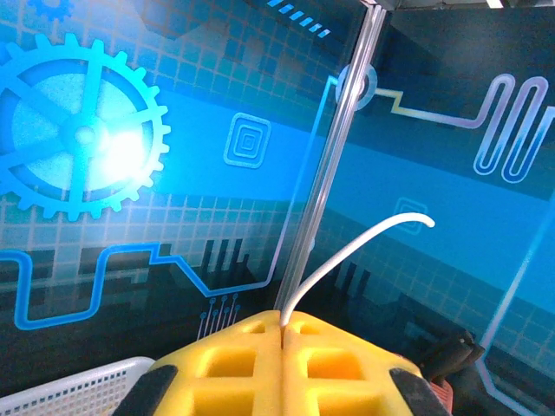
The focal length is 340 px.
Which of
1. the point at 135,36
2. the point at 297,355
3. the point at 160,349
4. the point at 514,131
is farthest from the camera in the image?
the point at 160,349

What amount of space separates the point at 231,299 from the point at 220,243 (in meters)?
0.189

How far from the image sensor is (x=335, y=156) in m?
0.921

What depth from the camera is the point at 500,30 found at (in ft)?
2.197

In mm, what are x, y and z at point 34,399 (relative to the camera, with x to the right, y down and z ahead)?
(-369, 292, 508)

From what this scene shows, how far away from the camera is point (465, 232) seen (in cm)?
71.0

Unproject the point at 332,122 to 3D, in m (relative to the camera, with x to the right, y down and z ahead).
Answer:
(0.149, -0.229, 0.911)

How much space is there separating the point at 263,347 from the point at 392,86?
0.870 meters

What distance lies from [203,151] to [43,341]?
0.454 m

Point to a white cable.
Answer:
(381, 225)

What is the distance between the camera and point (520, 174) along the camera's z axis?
643 mm

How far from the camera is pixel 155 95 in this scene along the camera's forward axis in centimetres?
58.4

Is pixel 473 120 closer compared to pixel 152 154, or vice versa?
pixel 152 154

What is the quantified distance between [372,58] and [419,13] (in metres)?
0.139

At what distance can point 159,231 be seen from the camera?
68.3 cm

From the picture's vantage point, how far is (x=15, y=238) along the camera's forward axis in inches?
20.29

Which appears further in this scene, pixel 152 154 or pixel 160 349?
pixel 160 349

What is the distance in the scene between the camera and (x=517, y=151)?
2.120 feet
